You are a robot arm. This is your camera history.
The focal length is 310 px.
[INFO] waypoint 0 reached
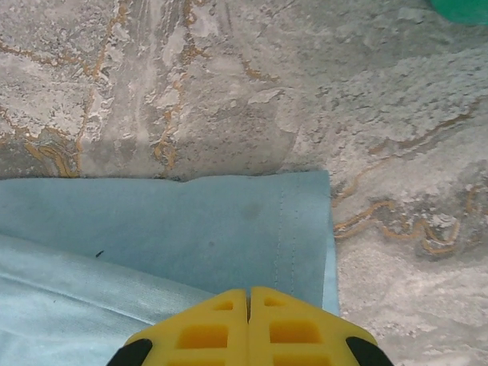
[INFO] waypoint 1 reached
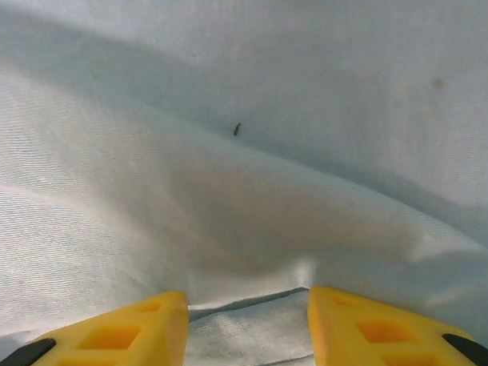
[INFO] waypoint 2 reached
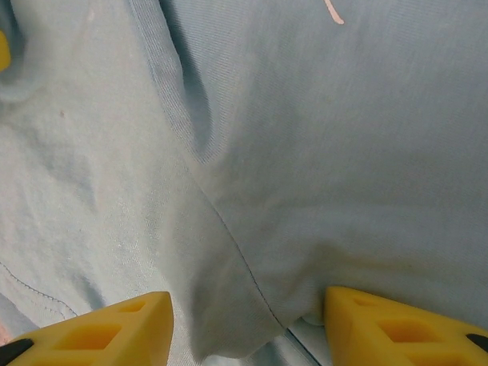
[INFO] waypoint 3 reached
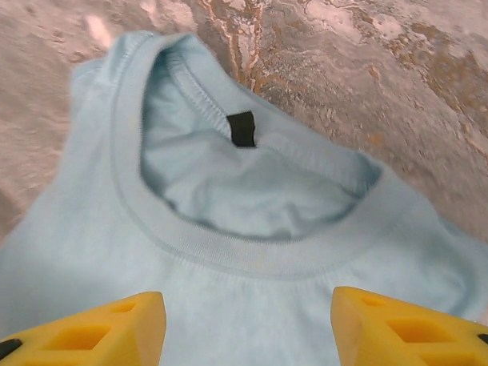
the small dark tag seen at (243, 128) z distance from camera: 16 centimetres
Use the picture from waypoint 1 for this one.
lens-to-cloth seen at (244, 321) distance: 11 centimetres
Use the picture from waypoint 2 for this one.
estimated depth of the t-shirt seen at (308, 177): 9 centimetres
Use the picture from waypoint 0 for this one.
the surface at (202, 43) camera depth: 14 centimetres
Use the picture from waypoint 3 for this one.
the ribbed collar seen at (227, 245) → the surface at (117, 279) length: 7 centimetres
